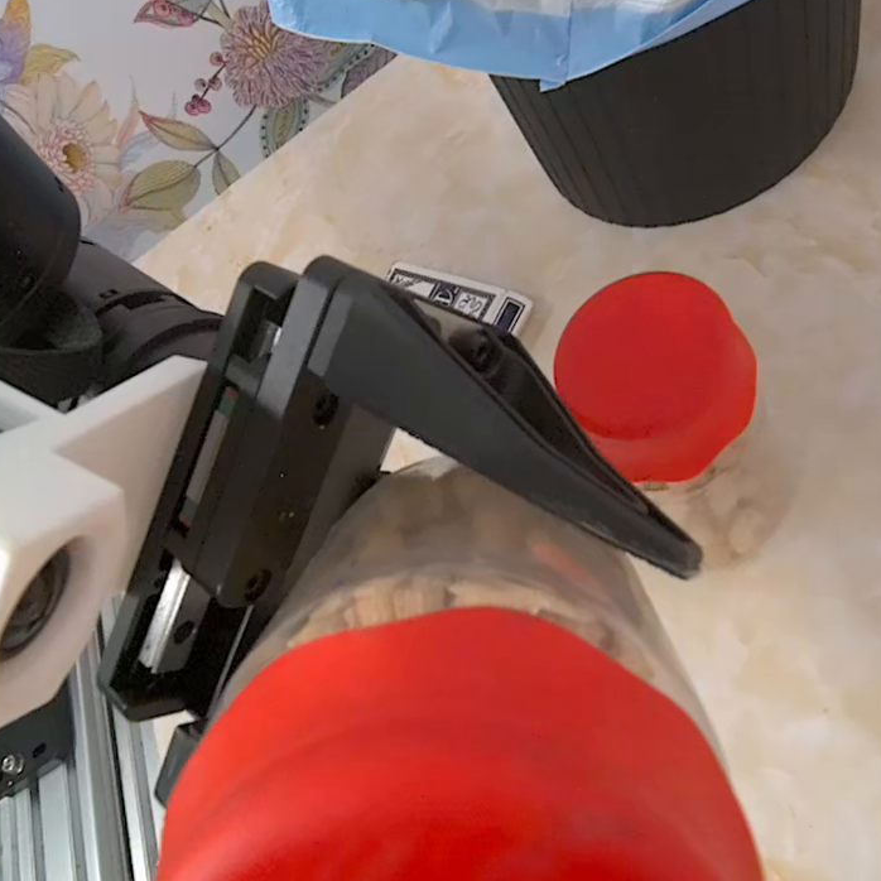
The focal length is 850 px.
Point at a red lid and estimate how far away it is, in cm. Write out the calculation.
Location: (651, 357)
Edges: (601, 292), (718, 455)
Span in the image = √((718 − 601)² + (455 − 292)²) = 201 px
Real span ≈ 7.1 cm
Depth = focal length × real span / span in the image = 850 × 7.1 / 201 = 30.0 cm
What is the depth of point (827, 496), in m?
0.382
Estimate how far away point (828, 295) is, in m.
0.420
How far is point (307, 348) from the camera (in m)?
0.164
